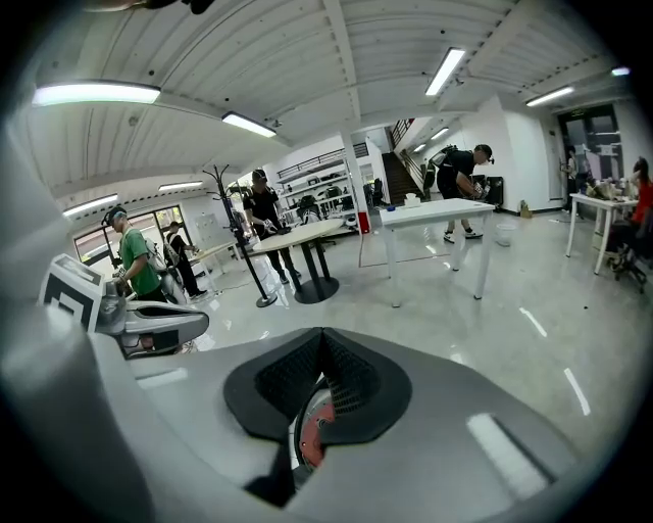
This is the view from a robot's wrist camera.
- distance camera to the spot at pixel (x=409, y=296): 122 cm
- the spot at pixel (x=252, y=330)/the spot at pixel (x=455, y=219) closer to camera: The spot at pixel (x=455, y=219)
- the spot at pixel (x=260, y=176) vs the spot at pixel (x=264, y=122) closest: The spot at pixel (x=260, y=176)
